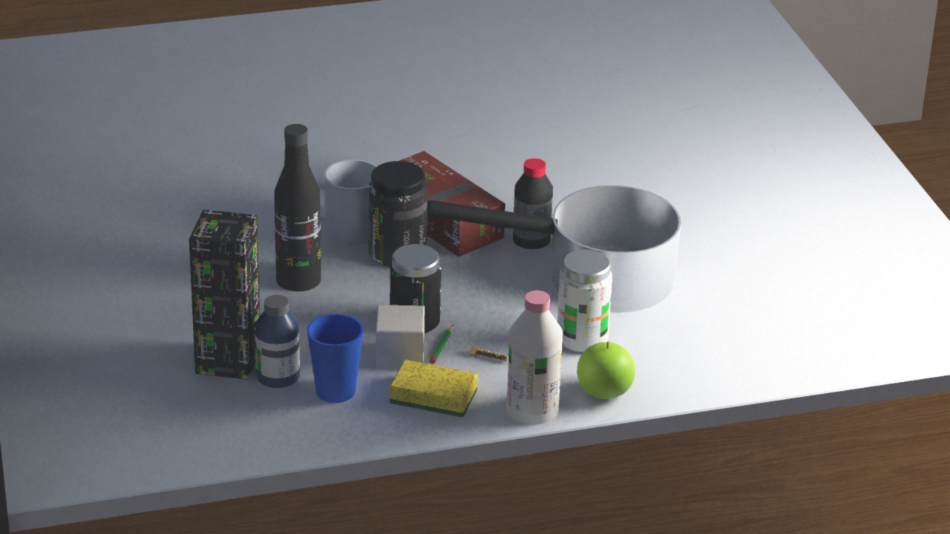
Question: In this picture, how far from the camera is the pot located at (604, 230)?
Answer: about 3.37 meters

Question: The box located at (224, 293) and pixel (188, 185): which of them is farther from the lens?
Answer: pixel (188, 185)

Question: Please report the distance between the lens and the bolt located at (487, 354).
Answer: about 3.15 meters

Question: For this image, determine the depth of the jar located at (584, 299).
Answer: about 3.12 meters

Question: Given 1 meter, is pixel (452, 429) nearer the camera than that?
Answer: nope

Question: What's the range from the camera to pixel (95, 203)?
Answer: about 3.45 meters

